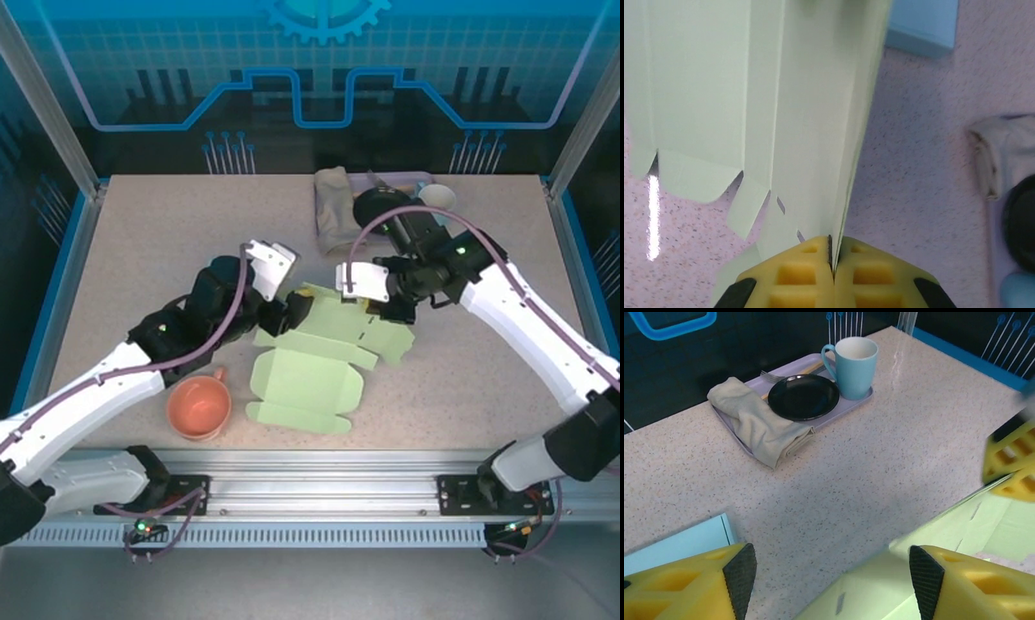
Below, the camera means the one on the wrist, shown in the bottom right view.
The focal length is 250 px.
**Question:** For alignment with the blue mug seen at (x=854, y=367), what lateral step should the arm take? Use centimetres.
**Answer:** right 3.7 cm

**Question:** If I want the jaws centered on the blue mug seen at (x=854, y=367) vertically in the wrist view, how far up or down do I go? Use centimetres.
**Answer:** up 2.6 cm

